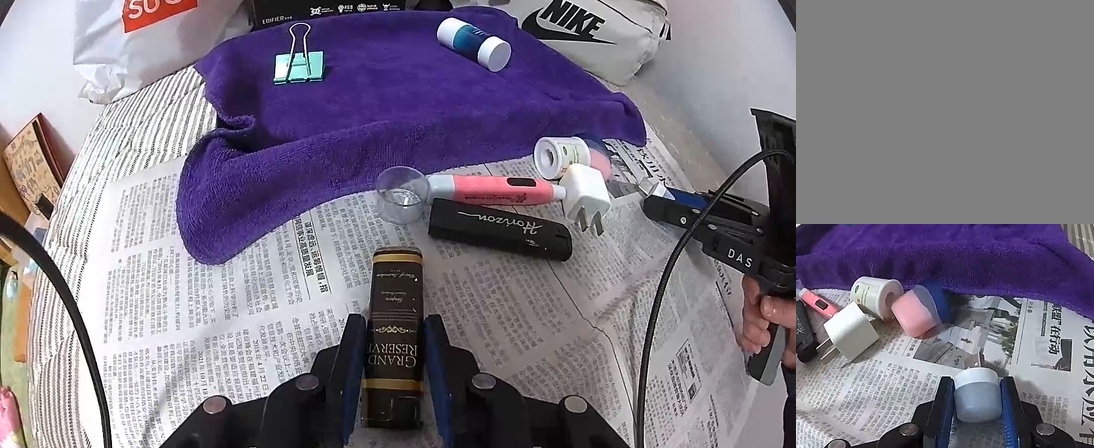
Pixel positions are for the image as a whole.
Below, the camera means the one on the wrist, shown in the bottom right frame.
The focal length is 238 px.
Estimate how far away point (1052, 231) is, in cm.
16.0
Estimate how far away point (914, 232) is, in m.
0.238
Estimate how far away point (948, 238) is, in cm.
22.2
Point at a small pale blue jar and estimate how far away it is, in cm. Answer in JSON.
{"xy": [976, 399], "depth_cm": 10.5}
